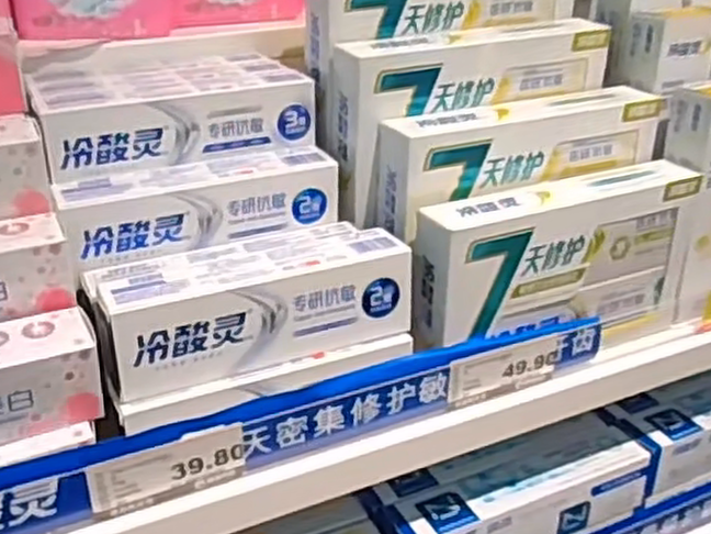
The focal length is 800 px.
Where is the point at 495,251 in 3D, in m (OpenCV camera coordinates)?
(0.092, -0.010, 0.531)

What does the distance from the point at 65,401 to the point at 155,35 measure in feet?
1.11

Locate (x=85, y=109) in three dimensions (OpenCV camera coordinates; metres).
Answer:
(-0.174, -0.102, 0.508)

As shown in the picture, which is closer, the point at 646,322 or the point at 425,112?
the point at 425,112

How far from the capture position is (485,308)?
1.794 ft

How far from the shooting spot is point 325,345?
505 millimetres

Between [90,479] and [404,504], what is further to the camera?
[404,504]

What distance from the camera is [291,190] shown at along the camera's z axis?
0.55 metres

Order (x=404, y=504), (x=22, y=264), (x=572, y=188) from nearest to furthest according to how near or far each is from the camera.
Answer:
(x=22, y=264)
(x=572, y=188)
(x=404, y=504)

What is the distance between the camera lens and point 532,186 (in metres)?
0.57

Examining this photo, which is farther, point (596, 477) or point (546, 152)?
point (596, 477)

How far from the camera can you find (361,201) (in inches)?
22.87

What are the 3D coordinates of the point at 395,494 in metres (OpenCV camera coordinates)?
(0.032, 0.180, 0.636)

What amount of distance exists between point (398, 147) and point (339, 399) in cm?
17.2

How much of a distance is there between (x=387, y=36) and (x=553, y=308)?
0.750 feet

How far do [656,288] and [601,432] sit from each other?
15.2 centimetres

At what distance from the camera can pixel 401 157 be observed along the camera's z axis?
540 millimetres

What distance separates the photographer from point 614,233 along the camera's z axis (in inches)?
22.64

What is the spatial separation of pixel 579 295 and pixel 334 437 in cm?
20.7

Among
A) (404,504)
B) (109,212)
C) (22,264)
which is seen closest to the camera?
(22,264)

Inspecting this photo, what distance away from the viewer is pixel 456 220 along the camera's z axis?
51.8 centimetres

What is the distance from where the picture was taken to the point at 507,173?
570mm

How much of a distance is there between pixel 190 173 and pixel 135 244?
2.41 inches
